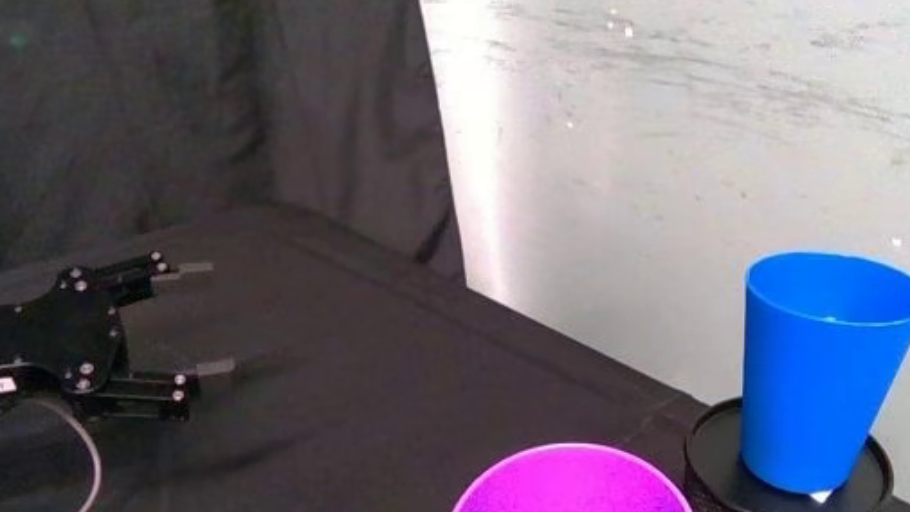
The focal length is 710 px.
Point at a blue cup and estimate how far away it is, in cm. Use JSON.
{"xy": [804, 318], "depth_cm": 23.9}
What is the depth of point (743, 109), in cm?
68.2
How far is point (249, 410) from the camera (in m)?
0.497
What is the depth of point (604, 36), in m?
0.774
